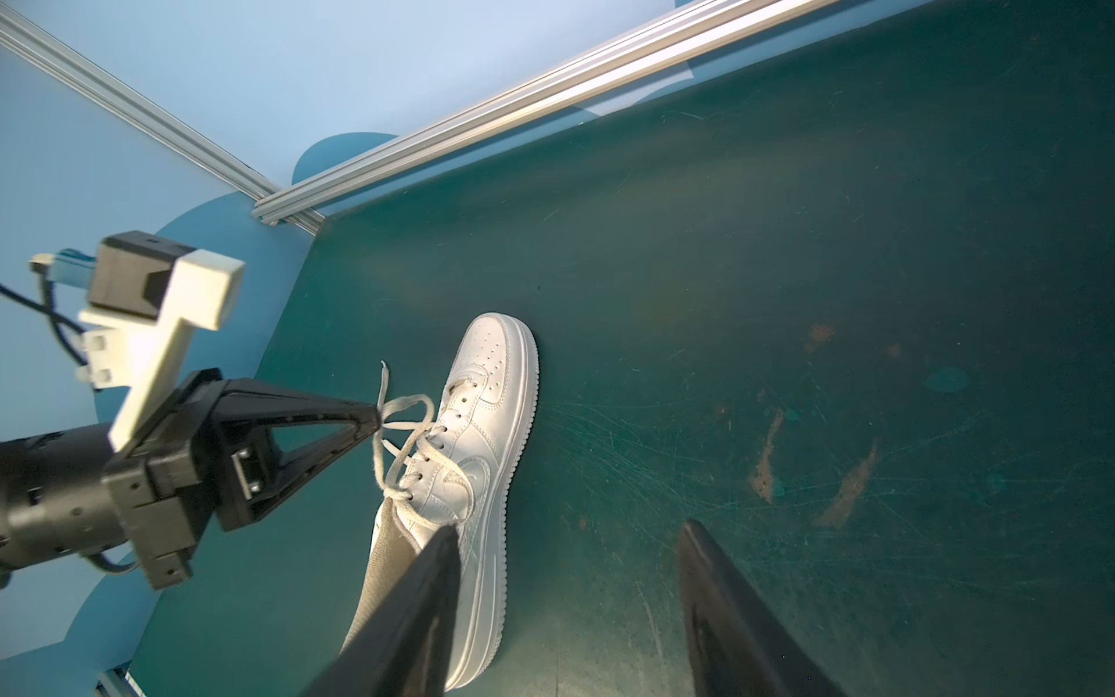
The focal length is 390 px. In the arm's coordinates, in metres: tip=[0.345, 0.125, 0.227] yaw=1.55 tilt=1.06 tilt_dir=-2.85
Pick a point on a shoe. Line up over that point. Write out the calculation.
Shoe: at (447, 477)
Where the gripper would land: (711, 548)
Error right in the picture: about -0.167 m
Error up in the picture: about 0.045 m
Picture right, in the arm's axes = (cos(yaw), sin(yaw)) = (cos(1.55), sin(1.55)) = (0.021, 1.000)
Picture up, in the arm's axes = (-sin(yaw), cos(yaw)) = (-1.000, 0.021)
Move = error right * picture right + error up * picture up = -0.167 * (0.021, 1.000) + 0.045 * (-1.000, 0.021) = (-0.049, -0.166) m
Goal = tip + move = (0.345, 0.125) + (-0.049, -0.166) = (0.296, -0.041) m
Distance to move = sqrt((-0.049)^2 + (-0.166)^2) = 0.173 m
Already lined up (within 0.02 m)? 0.173 >= 0.02, so no
